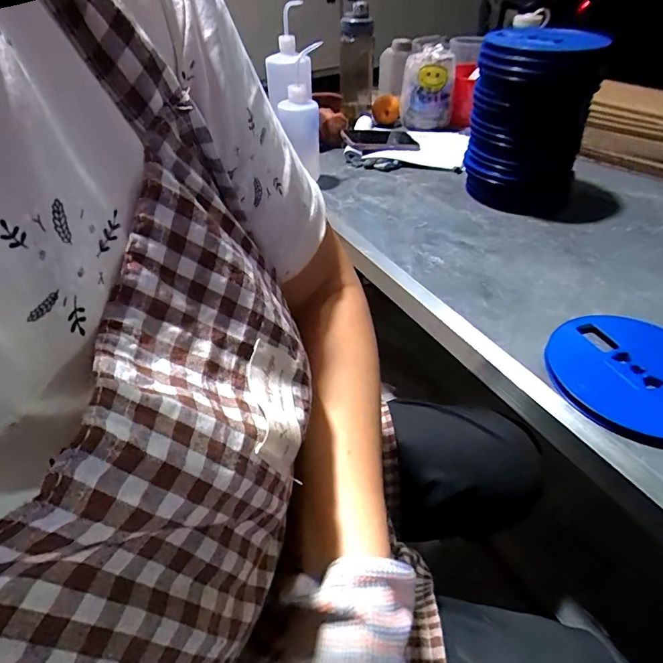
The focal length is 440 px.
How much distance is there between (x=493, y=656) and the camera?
295 mm

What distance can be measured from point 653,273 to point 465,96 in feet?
2.51

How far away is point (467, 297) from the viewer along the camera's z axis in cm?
60.3

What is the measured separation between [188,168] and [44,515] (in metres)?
0.15

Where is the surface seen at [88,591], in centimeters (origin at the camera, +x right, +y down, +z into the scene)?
(-7.9, 8.4, 14.5)

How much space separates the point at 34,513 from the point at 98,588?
0.05 metres

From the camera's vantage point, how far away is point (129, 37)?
0.547ft

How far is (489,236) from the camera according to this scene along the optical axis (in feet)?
2.32

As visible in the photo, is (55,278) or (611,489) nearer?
(55,278)

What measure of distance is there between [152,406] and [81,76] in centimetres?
12.2

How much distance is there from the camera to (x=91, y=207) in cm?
16.4

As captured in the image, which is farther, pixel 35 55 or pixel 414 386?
pixel 414 386

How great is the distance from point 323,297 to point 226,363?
0.12 meters

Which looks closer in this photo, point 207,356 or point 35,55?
point 35,55

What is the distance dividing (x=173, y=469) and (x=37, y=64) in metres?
0.14

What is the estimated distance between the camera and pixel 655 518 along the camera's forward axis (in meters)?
0.39

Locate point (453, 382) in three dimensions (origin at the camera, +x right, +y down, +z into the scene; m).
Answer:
(0.160, 0.066, 0.583)

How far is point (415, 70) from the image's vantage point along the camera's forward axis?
1.05 meters

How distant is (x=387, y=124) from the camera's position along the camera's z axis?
1.15 m

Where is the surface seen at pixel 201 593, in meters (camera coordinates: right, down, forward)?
(-0.052, 0.105, 0.178)

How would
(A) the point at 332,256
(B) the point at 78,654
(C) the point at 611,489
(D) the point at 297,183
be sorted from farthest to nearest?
(C) the point at 611,489
(A) the point at 332,256
(D) the point at 297,183
(B) the point at 78,654

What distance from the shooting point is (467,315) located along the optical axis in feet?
1.85

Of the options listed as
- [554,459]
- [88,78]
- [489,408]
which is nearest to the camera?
[88,78]
